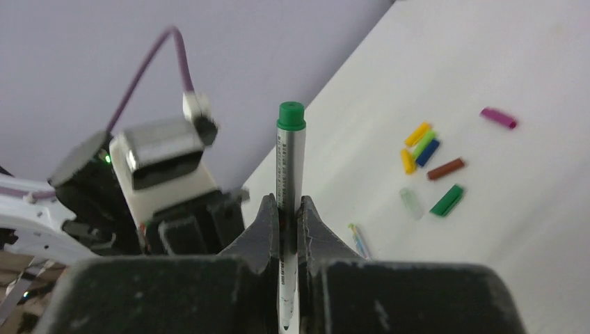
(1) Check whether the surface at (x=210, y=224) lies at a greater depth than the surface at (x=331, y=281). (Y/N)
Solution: Y
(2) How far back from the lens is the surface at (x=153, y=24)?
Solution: 64.7 cm
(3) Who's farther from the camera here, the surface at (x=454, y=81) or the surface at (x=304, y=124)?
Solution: The surface at (x=454, y=81)
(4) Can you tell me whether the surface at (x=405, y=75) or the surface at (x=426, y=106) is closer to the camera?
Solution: The surface at (x=426, y=106)
